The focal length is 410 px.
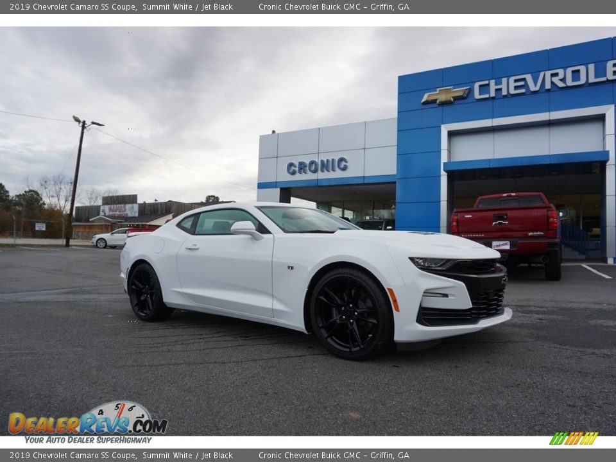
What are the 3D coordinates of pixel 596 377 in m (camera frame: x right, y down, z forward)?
(1.97, 1.00, 2.77)

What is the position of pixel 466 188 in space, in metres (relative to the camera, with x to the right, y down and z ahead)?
(8.68, -2.34, 22.22)

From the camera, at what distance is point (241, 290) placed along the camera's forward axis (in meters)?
3.87

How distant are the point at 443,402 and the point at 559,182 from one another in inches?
814

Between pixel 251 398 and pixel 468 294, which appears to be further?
pixel 468 294

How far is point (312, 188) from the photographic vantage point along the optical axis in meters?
22.3

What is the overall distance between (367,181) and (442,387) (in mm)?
17218

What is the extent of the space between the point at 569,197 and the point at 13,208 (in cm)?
6868

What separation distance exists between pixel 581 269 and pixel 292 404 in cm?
1147

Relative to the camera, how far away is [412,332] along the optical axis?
2953 millimetres

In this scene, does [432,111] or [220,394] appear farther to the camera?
[432,111]

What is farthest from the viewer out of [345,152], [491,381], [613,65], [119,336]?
[345,152]

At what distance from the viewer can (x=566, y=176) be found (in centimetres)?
1741

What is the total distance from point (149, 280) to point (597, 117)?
15.8 m

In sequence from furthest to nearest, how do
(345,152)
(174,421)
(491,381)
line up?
1. (345,152)
2. (491,381)
3. (174,421)

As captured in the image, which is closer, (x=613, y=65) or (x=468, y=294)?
(x=468, y=294)

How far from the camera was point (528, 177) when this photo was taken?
17.5 m

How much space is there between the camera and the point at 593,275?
9.43m

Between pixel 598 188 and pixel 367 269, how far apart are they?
913 inches

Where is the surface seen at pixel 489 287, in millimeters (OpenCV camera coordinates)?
(1437, 450, 3211)

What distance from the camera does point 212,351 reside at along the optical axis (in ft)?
11.7

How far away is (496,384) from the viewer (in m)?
2.69

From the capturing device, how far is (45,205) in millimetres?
61781
